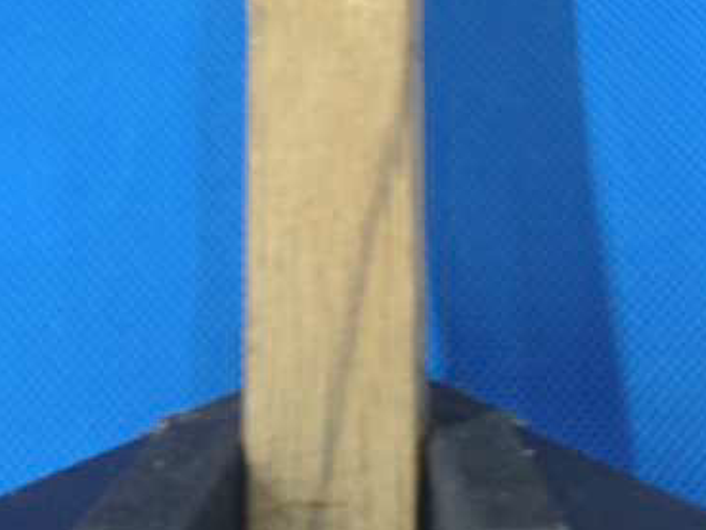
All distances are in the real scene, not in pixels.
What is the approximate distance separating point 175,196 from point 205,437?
58 mm

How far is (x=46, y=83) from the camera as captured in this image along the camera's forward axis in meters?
0.170

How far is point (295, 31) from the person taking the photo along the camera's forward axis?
119 millimetres

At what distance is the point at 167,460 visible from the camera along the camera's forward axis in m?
0.106

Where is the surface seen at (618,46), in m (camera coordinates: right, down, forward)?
(0.035, -0.029, 0.168)

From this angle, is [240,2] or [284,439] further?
[240,2]

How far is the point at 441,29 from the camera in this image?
0.554ft

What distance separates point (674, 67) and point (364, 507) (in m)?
0.082

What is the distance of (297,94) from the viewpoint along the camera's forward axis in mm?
119

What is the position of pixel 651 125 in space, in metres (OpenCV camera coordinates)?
(0.039, -0.018, 0.165)

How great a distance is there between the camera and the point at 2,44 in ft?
0.563

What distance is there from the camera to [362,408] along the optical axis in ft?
0.378

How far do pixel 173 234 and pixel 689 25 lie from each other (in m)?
0.074

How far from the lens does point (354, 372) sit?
11.6cm

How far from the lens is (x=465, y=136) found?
0.167 metres

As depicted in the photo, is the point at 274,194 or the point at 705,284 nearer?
the point at 274,194

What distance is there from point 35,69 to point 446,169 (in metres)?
0.057

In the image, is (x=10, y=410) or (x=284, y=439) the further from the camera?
(x=10, y=410)

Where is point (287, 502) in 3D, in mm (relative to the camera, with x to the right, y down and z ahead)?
(-6, 22, 115)
